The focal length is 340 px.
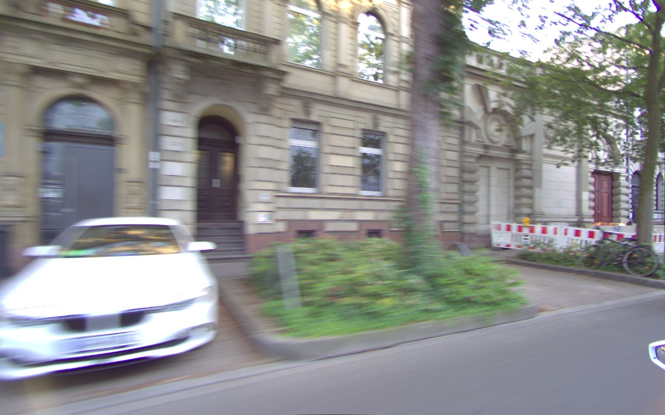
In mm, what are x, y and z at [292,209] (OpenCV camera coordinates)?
(-1281, -30, 10176)

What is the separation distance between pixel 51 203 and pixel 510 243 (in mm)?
14276

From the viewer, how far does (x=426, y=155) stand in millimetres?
5091

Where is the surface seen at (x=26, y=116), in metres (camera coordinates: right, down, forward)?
(-6.72, -1.95, 7.41)

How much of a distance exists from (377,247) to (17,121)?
790cm

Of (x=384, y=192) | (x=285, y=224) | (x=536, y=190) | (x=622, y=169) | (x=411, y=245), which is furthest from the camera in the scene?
(x=622, y=169)

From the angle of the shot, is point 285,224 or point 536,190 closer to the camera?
point 285,224

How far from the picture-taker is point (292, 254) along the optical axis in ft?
20.2

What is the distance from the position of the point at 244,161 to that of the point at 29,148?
188 inches

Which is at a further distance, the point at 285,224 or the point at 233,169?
the point at 233,169

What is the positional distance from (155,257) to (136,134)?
221 inches

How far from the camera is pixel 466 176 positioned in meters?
13.5

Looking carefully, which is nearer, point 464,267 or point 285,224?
point 464,267

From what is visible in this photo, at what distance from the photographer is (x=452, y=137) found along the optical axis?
1336 cm

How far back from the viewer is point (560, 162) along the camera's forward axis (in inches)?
543

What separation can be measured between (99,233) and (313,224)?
622 centimetres

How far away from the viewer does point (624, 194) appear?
1958 cm

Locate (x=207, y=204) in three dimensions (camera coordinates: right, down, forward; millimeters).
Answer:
(-3943, -163, 10561)

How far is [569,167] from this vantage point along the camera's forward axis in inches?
671

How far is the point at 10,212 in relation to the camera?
7.00 metres

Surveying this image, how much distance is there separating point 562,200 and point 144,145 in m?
18.0

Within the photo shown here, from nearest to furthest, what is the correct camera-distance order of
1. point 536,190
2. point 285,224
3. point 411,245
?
point 411,245 → point 285,224 → point 536,190

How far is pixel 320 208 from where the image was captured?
10.7 m
